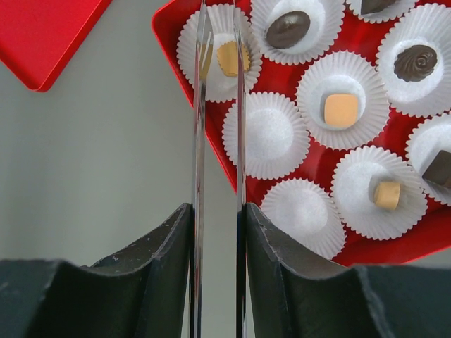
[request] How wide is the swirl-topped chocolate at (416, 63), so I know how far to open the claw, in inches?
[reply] about 1.2 inches
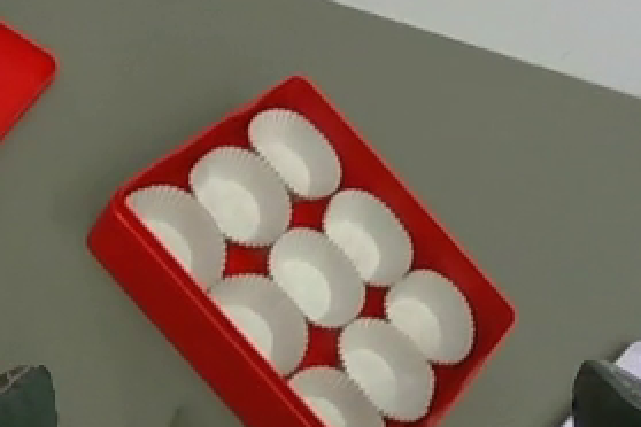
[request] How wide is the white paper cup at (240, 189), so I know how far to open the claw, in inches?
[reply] about 2.9 inches
